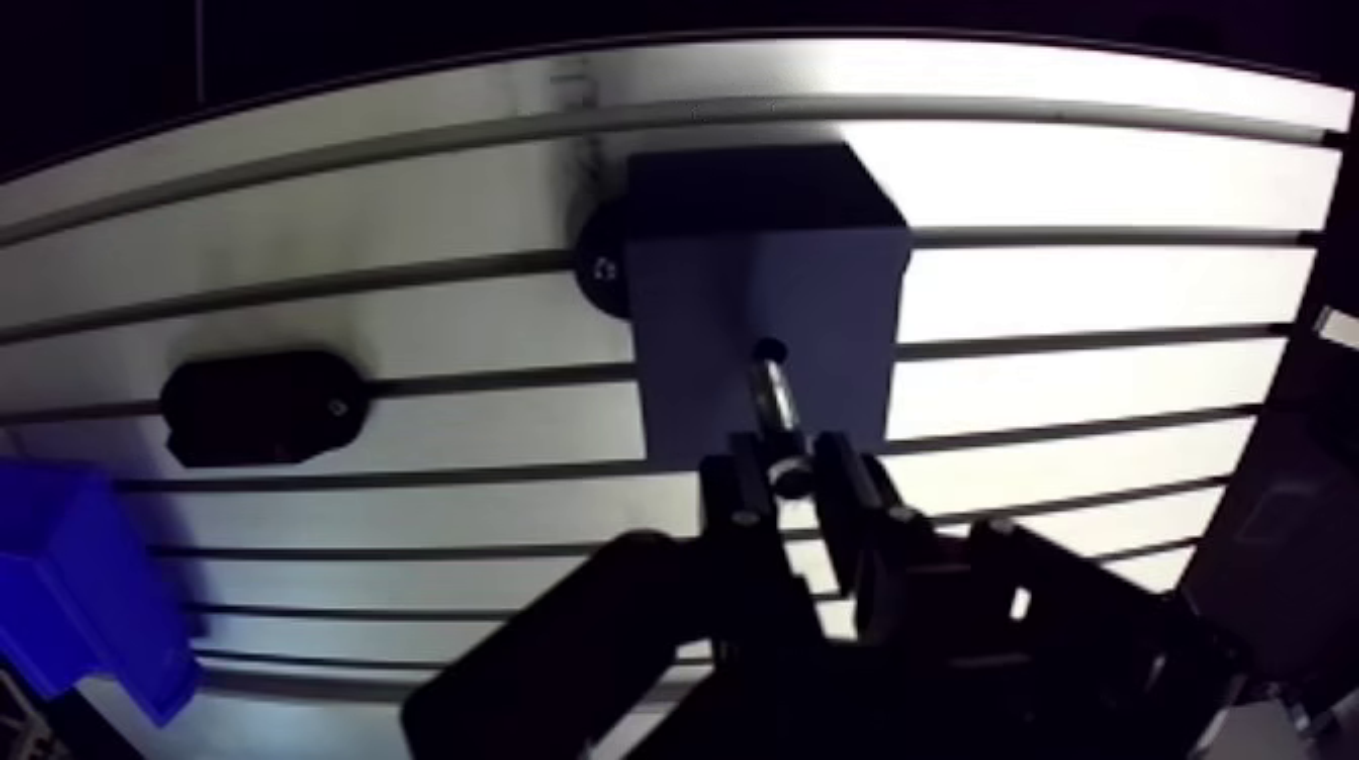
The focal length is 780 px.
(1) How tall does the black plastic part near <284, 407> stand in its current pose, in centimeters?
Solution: 2.7 centimetres
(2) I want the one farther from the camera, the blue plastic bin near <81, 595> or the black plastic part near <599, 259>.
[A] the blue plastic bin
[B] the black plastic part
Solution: A
